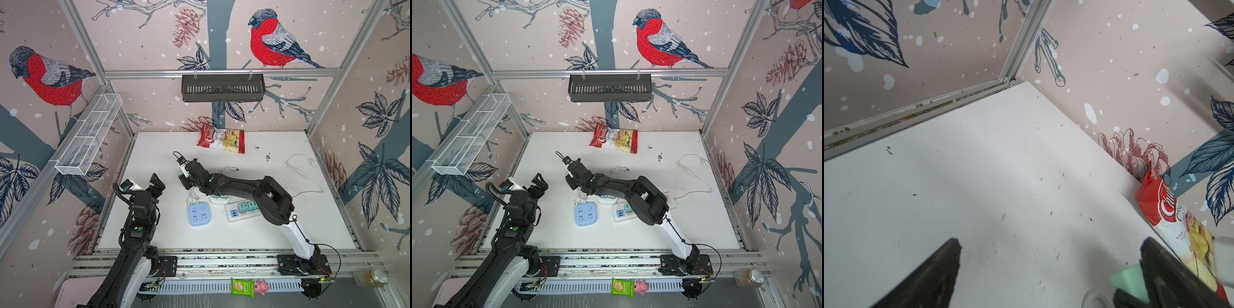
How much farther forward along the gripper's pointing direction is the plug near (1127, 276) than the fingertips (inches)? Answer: 2.4
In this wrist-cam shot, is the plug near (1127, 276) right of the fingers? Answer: Yes
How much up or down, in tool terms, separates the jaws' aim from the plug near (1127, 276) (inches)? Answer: 5.4 down
